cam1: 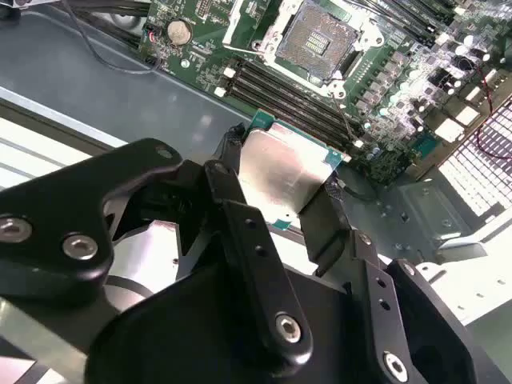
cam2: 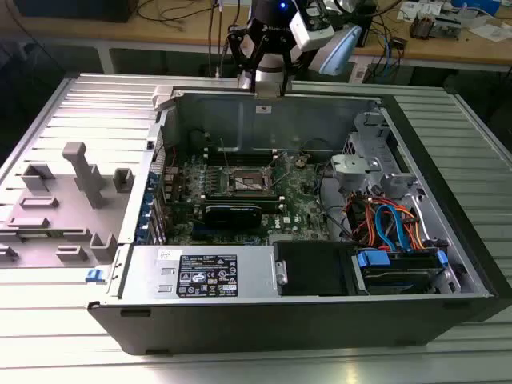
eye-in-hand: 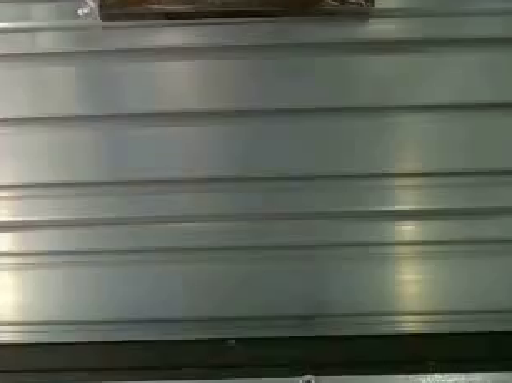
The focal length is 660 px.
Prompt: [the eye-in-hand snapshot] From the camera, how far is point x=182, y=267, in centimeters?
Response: 37.0 cm

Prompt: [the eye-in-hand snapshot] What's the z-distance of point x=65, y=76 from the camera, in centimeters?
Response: 38.7 cm

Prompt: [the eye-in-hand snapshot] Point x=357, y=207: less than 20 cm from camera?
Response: nope

